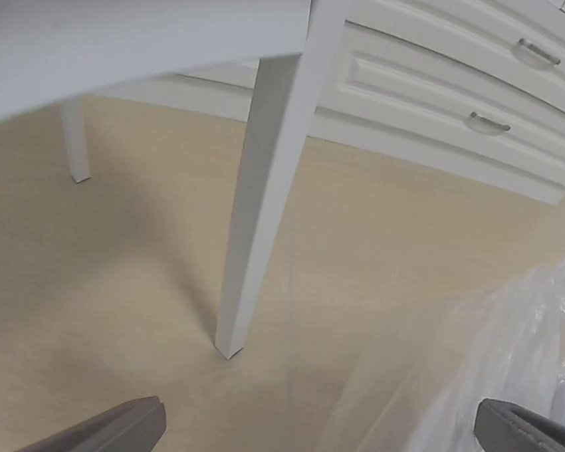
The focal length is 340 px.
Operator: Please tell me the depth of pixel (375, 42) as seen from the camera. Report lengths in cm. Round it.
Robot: 57
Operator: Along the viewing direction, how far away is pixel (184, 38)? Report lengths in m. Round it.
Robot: 0.10
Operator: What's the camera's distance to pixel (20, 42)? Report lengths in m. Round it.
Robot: 0.06
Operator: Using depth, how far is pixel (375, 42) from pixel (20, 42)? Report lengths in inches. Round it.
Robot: 25
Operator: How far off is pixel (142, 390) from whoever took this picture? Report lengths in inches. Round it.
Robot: 13
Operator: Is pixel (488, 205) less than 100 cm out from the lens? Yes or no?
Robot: Yes
